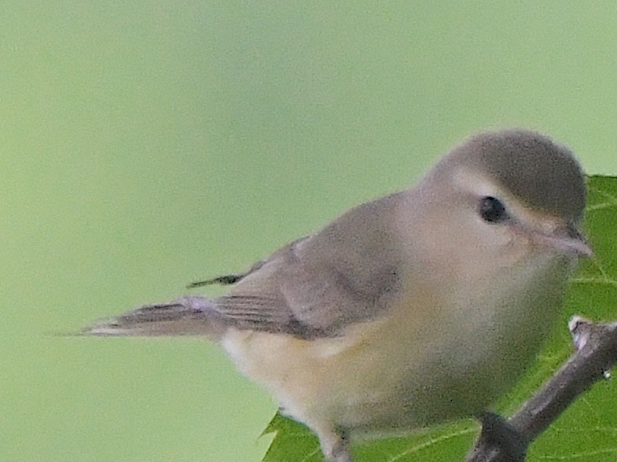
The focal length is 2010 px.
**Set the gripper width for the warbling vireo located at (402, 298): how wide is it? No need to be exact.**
about 5 cm

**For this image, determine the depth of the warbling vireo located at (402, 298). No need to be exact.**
about 41 cm

